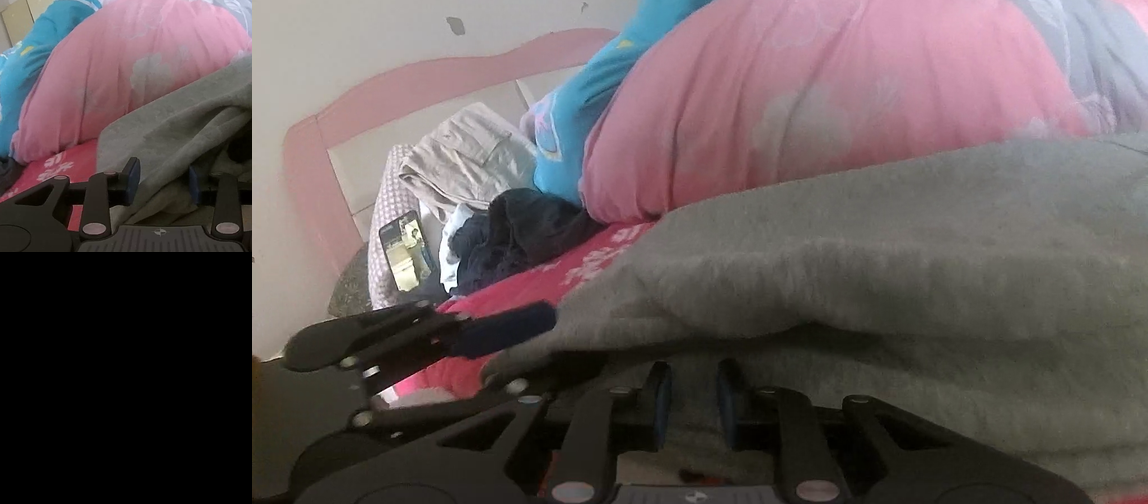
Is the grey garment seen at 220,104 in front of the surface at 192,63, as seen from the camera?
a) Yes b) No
a
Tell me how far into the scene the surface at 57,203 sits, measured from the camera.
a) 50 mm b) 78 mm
b
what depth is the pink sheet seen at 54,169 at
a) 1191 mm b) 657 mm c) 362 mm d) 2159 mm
c
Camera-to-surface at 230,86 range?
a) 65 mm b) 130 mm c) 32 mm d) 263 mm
d
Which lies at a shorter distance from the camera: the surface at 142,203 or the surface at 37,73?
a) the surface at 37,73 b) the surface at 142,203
b
